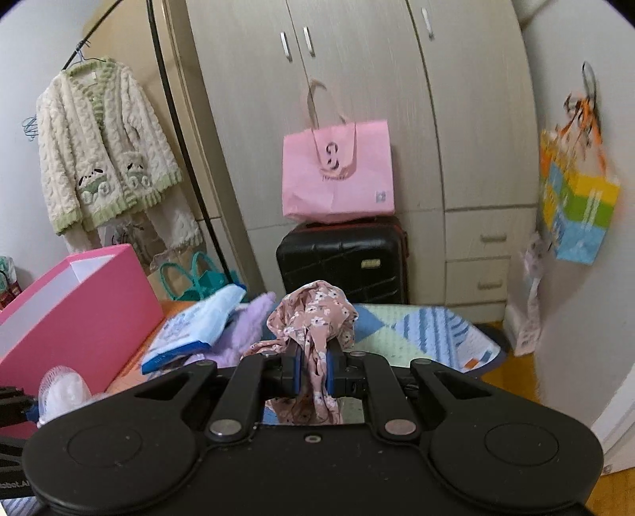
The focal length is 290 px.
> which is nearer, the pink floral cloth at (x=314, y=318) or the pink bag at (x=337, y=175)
The pink floral cloth.
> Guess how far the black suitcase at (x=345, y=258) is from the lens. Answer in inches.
Around 30.4 in.
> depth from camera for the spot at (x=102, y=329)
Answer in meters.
Around 0.259 m.
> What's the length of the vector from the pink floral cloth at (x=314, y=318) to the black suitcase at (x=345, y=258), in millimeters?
Around 646 mm.
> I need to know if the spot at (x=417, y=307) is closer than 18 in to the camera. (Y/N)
Y.
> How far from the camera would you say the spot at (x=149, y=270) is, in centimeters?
Around 119.1 cm.
